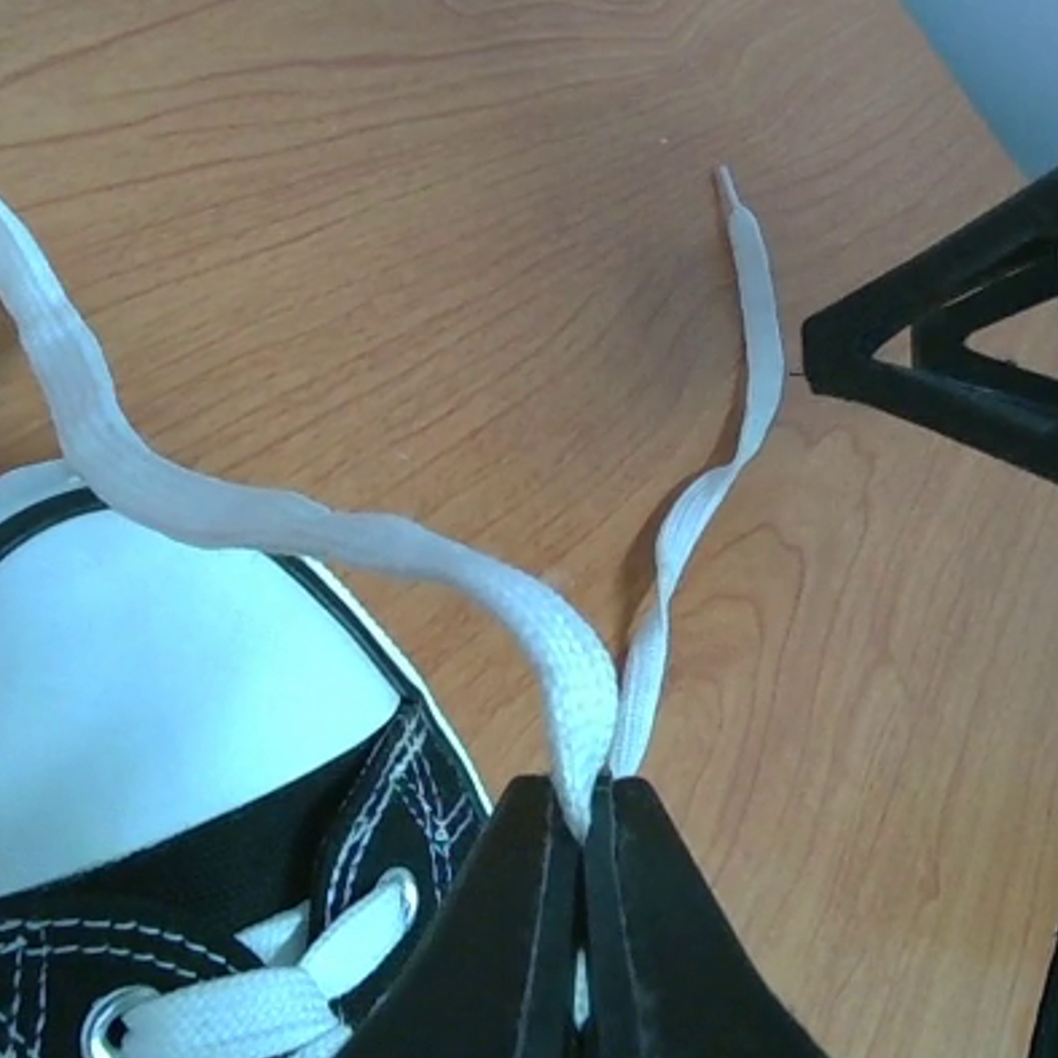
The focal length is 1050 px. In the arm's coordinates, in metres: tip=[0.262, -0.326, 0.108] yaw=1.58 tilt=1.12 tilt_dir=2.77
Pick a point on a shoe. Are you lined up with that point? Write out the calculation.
Shoe: pixel (151, 814)
Where the gripper would land, going straight down: (300, 922)
Error right in the image ≈ -0.022 m
Error up in the image ≈ 0.010 m
Image right, in the arm's axes = (cos(yaw), sin(yaw)) = (cos(1.58), sin(1.58)) = (-0.009, 1.000)
Image up, in the arm's axes = (-sin(yaw), cos(yaw)) = (-1.000, -0.009)
Move = error right * image right + error up * image up = -0.022 * (-0.009, 1.000) + 0.010 * (-1.000, -0.009) = (-0.010, -0.022) m
New position = tip + move = (0.262, -0.326) + (-0.010, -0.022) = (0.252, -0.348) m
Distance to move = sqrt((-0.010)^2 + (-0.022)^2) = 0.024 m
Lined up (within 0.02 m)? 0.024 >= 0.02, so no
